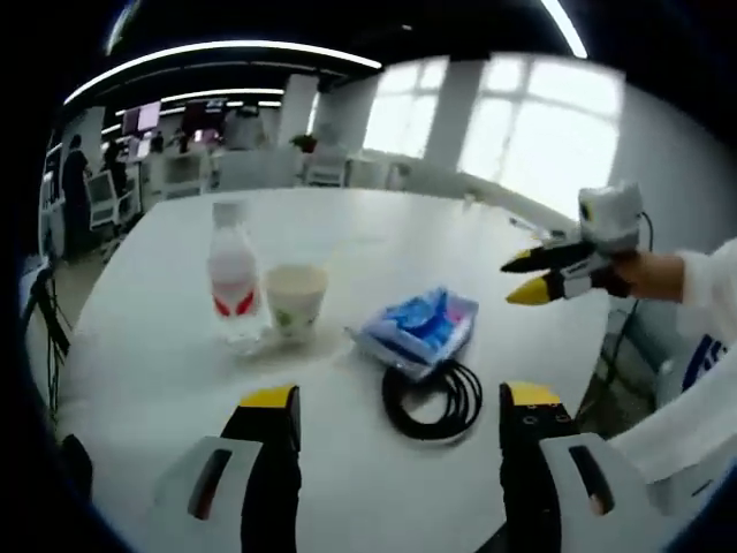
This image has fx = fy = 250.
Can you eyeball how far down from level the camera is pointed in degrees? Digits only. 30
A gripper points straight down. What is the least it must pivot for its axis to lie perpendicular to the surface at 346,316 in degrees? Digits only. 0
